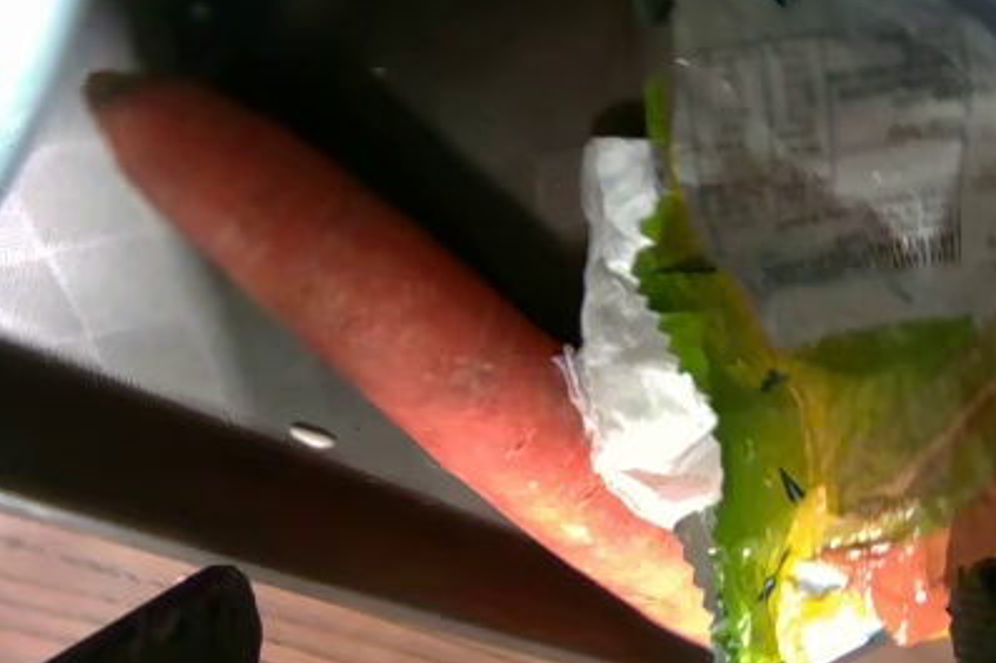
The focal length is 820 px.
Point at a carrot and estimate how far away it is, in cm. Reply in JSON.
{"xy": [326, 253], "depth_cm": 9.2}
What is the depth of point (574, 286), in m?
0.124
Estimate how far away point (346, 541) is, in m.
0.126
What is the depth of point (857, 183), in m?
0.102
